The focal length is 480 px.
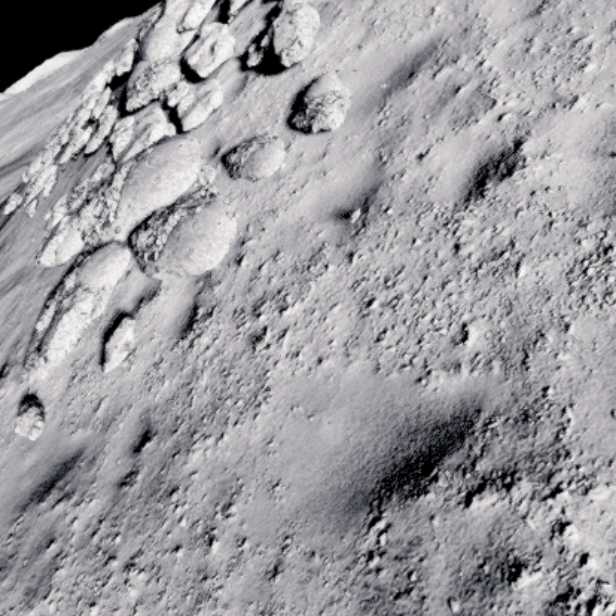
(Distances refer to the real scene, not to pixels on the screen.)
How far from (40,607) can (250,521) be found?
7.51ft

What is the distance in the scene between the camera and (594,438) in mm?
2743

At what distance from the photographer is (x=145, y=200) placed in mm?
6711

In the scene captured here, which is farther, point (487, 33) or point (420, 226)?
point (487, 33)

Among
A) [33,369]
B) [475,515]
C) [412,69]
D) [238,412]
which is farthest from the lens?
[33,369]

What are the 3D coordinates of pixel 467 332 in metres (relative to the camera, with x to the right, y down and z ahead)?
(1.11, 0.18, 3.52)

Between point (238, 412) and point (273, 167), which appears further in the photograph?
point (273, 167)

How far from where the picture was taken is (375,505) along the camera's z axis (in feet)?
10.1

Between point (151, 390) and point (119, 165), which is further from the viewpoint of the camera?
point (119, 165)

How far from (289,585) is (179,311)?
3.31 metres

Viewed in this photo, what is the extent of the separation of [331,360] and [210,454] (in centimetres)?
133

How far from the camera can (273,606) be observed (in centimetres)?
299

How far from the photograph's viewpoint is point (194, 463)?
160 inches

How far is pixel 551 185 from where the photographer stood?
3.81 meters

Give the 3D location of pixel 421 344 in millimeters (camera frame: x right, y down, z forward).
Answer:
(823, 274, 3655)

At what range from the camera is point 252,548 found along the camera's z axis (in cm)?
331

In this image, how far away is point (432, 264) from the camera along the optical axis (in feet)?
13.1

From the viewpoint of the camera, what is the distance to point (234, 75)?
7.84m

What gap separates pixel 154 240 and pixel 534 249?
4442 mm

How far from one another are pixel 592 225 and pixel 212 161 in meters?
4.92

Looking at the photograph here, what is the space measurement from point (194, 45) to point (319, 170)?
515 centimetres

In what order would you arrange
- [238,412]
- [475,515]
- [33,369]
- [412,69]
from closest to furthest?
[475,515] → [238,412] → [412,69] → [33,369]

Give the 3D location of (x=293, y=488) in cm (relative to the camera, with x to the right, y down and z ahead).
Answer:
(-12, 131, 344)
